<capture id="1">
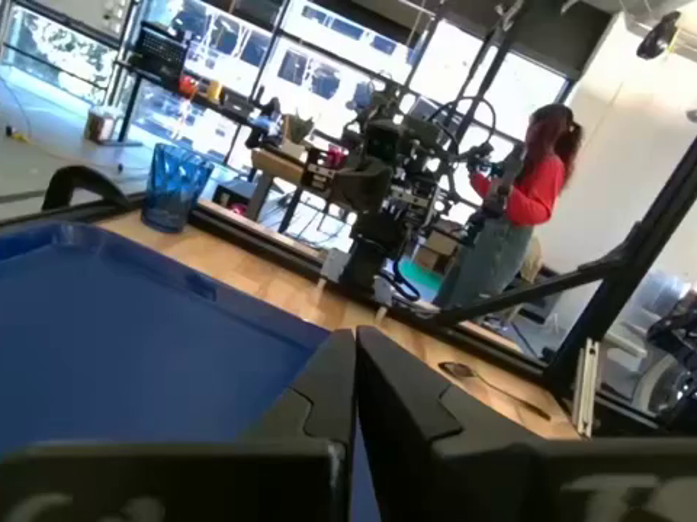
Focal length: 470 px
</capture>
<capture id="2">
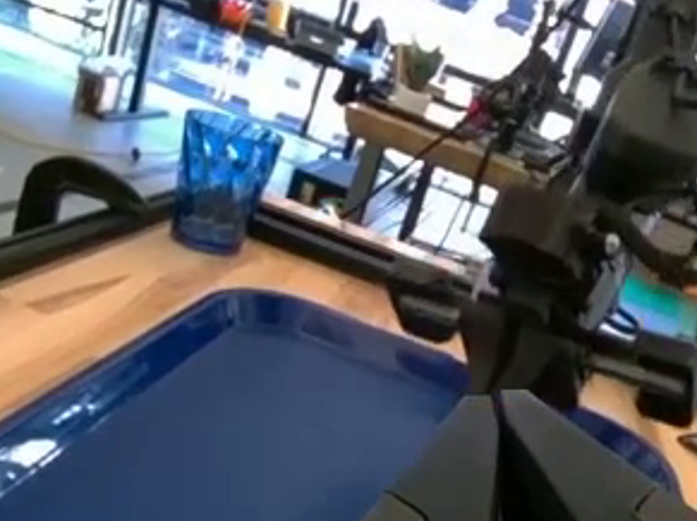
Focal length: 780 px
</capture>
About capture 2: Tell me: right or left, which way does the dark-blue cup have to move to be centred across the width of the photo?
Right
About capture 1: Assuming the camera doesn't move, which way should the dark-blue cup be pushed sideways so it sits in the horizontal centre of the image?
Right
